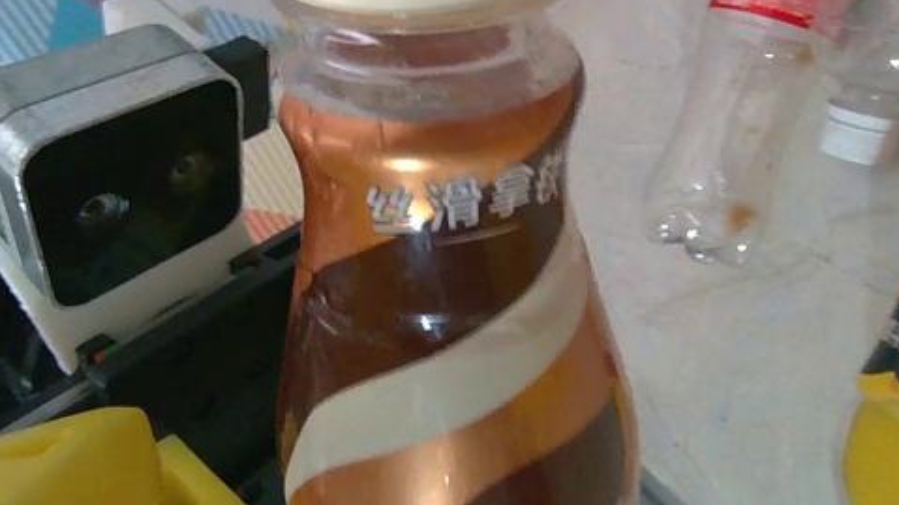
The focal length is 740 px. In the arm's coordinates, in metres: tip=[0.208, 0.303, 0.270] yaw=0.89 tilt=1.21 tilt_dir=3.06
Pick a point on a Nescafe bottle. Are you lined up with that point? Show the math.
Nescafe bottle: pixel (449, 331)
Where the gripper would land if lowered straight down: (498, 442)
Gap right in the image ≈ 0.005 m (as if seen from straight overhead; perspective puts the point's pixel left of the landing spot)
Gap up in the image ≈ 0.013 m
Image right, in the arm's axes = (cos(yaw), sin(yaw)) = (cos(0.89), sin(0.89)) = (0.629, 0.777)
Image up, in the arm's axes = (-sin(yaw), cos(yaw)) = (-0.777, 0.629)
Move = gap right × image right + gap up × image up = 0.005 × (0.629, 0.777) + 0.013 × (-0.777, 0.629) = (-0.007, 0.012) m
Target = tip + move = (0.208, 0.303) + (-0.007, 0.012) = (0.201, 0.315) m
Distance to move = √((-0.007)² + 0.012²) = 0.014 m
Lined up (within 0.02 m)? 0.014 < 0.02, so yes
